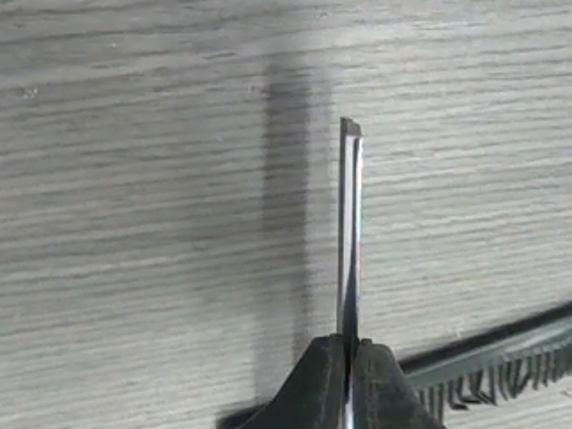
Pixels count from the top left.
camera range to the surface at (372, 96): 5.6in
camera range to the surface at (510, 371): 7.4in
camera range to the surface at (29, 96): 5.1in
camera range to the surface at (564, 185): 6.4in
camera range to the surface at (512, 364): 7.4in
